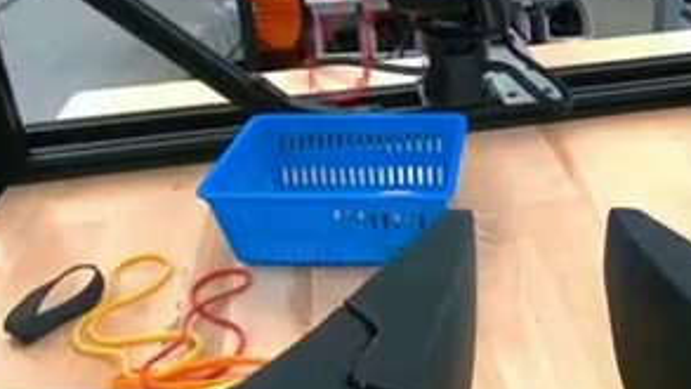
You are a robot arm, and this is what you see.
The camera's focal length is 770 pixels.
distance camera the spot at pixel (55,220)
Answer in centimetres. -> ~57.7 centimetres.
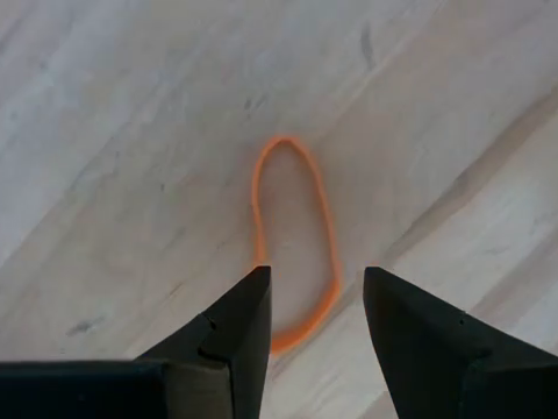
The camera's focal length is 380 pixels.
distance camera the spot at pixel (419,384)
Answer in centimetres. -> ~7.3 centimetres.
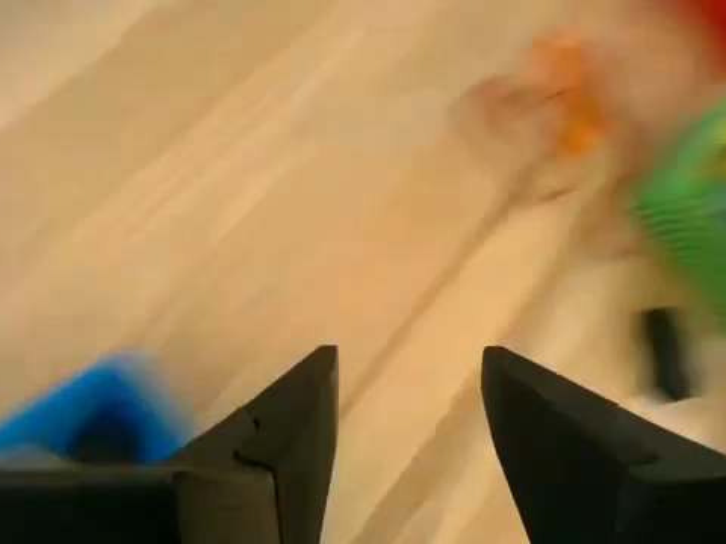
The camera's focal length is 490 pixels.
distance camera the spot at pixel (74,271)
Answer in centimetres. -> ~20.1 centimetres.
